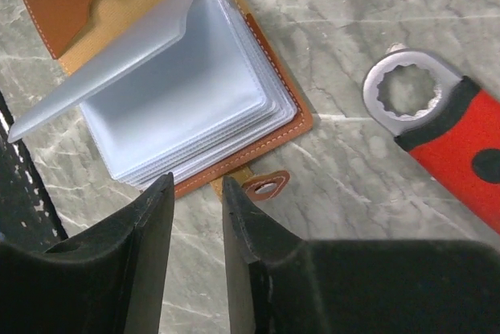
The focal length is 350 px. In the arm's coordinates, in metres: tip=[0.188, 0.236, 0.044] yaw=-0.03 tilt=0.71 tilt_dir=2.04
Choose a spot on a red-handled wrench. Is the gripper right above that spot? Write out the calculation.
Red-handled wrench: pixel (474, 142)
Going straight down, the gripper lands at: (214, 168)
Gap right in the picture ~ 0.101 m
Gap up in the picture ~ 0.023 m
Picture right, in the arm's axes = (cos(yaw), sin(yaw)) = (cos(-0.03), sin(-0.03)) = (1.000, -0.030)
Picture up, in the arm's axes = (-sin(yaw), cos(yaw)) = (0.030, 1.000)
Move = gap right * picture right + gap up * picture up = 0.101 * (1.000, -0.030) + 0.023 * (0.030, 1.000) = (0.102, 0.020) m
Target = tip + move = (0.188, 0.236) + (0.102, 0.020) = (0.290, 0.256) m
Length of the move = sqrt(0.102**2 + 0.020**2) = 0.104 m
Lined up (within 0.02 m)? 0.104 >= 0.02, so no
